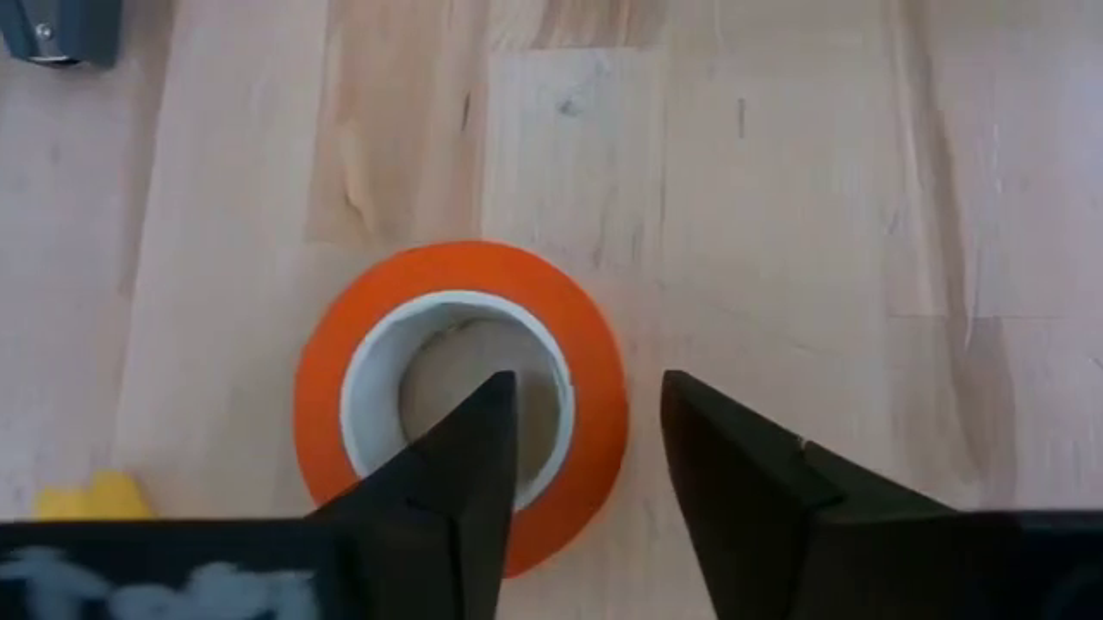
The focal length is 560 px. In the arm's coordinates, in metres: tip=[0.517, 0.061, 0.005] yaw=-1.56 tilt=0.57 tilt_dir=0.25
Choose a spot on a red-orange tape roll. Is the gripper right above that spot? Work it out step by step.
Red-orange tape roll: pixel (345, 396)
Spot straight below the gripper: (602, 404)
Gap right in the picture ≈ -0.042 m
Gap up in the picture ≈ 0.000 m
Picture right, in the arm's axes = (cos(yaw), sin(yaw)) = (cos(-1.56), sin(-1.56)) = (0.011, -1.000)
Picture up, in the arm's axes = (-sin(yaw), cos(yaw)) = (1.000, 0.011)
Move = gap right · picture right + gap up · picture up = -0.042 · (0.011, -1.000) + 0.000 · (1.000, 0.011) = (0.000, 0.042) m
Goal = tip + move = (0.517, 0.061) + (0.000, 0.042) = (0.517, 0.103) m
Distance to move = √(0.000² + 0.042²) = 0.042 m
Lined up (within 0.02 m)? 0.042 ≥ 0.02, so no
